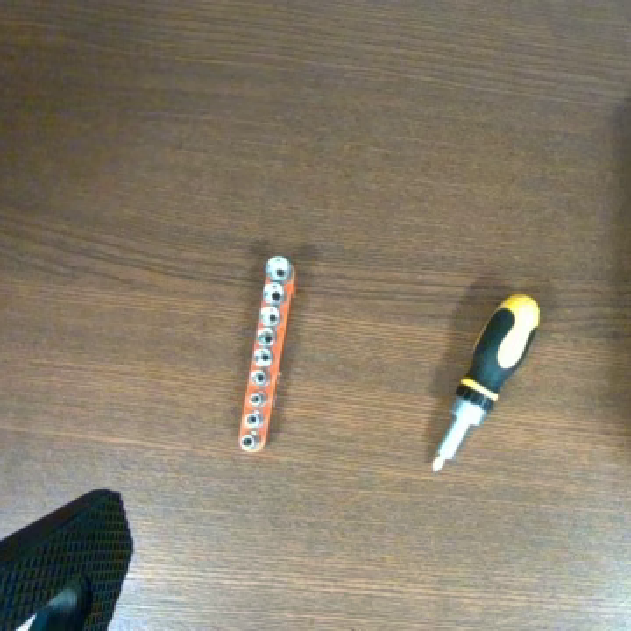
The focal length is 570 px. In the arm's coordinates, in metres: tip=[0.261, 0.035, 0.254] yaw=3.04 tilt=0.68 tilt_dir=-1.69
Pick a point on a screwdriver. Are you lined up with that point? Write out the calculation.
Screwdriver: pixel (507, 335)
Going straight down, the gripper lands at: (391, 464)
Offset right in the picture ≈ 0.069 m
Offset up in the picture ≈ 0.076 m
Picture right, in the arm's axes = (cos(yaw), sin(yaw)) = (cos(3.04), sin(3.04)) = (-0.995, 0.101)
Picture up, in the arm's axes = (-sin(yaw), cos(yaw)) = (-0.101, -0.995)
Move = offset right * picture right + offset up * picture up = 0.069 * (-0.995, 0.101) + 0.076 * (-0.101, -0.995) = (-0.076, -0.069) m
Target = tip + move = (0.261, 0.035) + (-0.076, -0.069) = (0.185, -0.034) m
Length of the move = sqrt((-0.076)^2 + (-0.069)^2) = 0.103 m
Lined up (within 0.02 m)? 0.103 >= 0.02, so no
